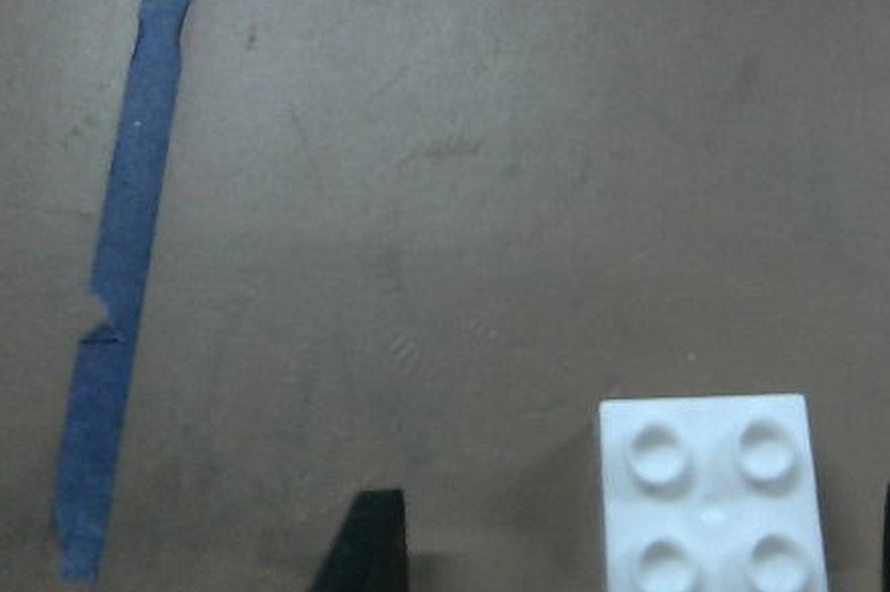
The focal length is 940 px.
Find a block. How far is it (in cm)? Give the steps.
Position in the image: (714, 540)
Opposite edges: (605, 515), (818, 505)
Size in pixels = √((818 - 605)² + (515 - 505)²) = 213 px
Physical size ≈ 3.1 cm
Distance = focal length · physical size / size in pixels = 940 · 3.1 / 213 = 13.7 cm
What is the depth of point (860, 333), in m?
0.17
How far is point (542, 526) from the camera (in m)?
0.16
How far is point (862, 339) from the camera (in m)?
0.17
